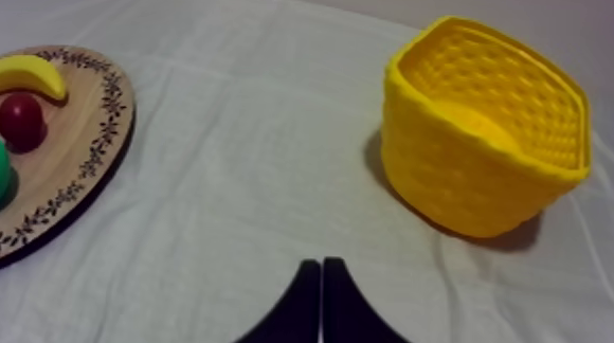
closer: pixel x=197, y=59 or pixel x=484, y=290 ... Pixel x=484, y=290.
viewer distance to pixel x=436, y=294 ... 11.0 inches.
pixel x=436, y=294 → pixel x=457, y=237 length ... 2.4 inches.
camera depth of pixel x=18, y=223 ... 9.9 inches.
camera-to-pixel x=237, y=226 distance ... 11.7 inches.
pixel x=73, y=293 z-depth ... 9.2 inches.
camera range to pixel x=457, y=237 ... 12.6 inches.
